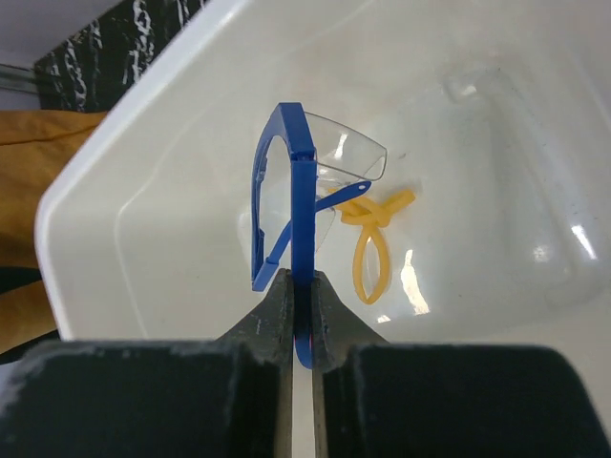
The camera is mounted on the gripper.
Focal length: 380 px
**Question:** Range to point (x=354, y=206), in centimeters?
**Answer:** 30.4 cm

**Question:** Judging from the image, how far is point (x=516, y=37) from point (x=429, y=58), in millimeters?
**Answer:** 70 mm

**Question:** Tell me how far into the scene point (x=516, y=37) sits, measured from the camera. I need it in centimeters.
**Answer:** 24.6 cm

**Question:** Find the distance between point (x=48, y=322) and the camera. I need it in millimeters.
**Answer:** 355 mm

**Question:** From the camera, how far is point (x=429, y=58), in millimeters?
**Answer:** 229 mm

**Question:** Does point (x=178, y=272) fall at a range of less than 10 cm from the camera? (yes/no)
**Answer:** no

